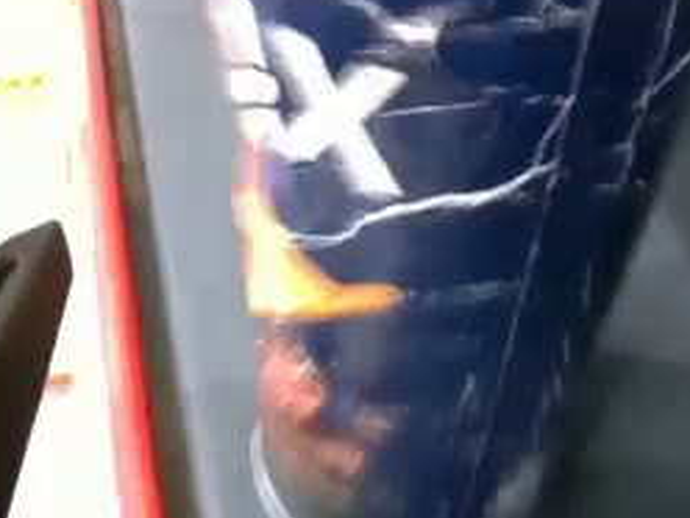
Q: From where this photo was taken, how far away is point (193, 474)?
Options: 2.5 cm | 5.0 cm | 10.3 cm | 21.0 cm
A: 21.0 cm
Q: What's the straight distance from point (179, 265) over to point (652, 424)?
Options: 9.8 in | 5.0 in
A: 5.0 in
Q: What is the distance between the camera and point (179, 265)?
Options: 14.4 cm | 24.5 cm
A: 24.5 cm
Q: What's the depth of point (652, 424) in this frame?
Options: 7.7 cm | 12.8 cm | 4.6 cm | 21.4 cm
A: 21.4 cm
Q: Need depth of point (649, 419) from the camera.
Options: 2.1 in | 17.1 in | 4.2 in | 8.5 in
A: 8.5 in
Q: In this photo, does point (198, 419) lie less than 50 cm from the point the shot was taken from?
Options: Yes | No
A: Yes
